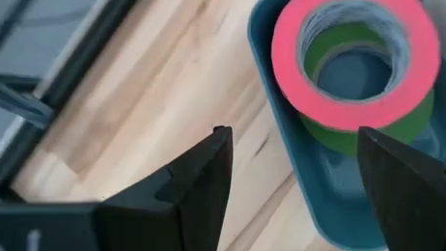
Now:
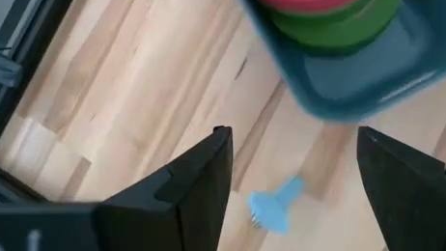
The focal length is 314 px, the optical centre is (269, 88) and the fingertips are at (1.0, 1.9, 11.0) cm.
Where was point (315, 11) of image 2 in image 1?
[341, 130]
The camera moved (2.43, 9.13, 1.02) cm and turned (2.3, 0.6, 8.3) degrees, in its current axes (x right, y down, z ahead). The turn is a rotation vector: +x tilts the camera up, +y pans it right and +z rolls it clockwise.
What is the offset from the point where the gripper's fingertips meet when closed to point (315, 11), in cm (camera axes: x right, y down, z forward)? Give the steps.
Same point in image 1: (341, 130)
Lens distortion: small
Without the rotation = (341, 130) rotated by (-2.3, -0.6, -8.3) degrees = (344, 132)
Shift in y = 132 − 11 = 121 px
Pixels from centre = 132 − 88 = 44 px
Depth = (focal length × move down − pixels from centre × move ahead) / shift = (314 × 9.13 − 44 × 1.02) / 121 = (2866.82 − 44.88) / 121 = 2821.94 / 121 = 23.3 cm
Right of the camera = (x − centre x) × depth / focal length = (315 − 269) × 23.3 / 314 = 3.4 cm
Down from the camera = (y − centre y) × depth / focal length = (11 − 88) × 23.3 / 314 = -5.7 cm
From the fingertips = (right, down, depth) − fingertips = (3.4, -5.7, 23.3) − (1.0, 1.9, 11.0) = (2.4, -7.6, 12.3) cm
Would the fingertips close on that exact spot? no
